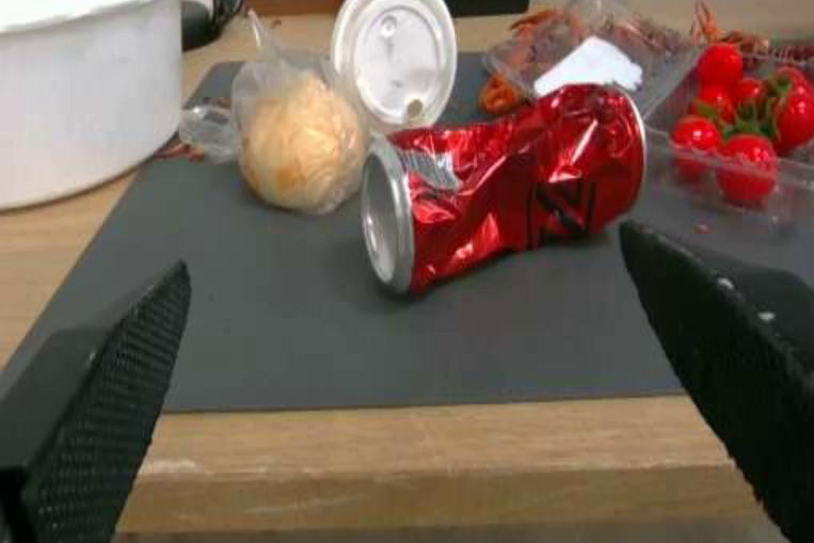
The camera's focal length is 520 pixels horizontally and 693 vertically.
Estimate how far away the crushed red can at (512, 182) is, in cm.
24.7
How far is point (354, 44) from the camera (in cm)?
34.5
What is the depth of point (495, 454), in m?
0.18
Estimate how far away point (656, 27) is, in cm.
45.4
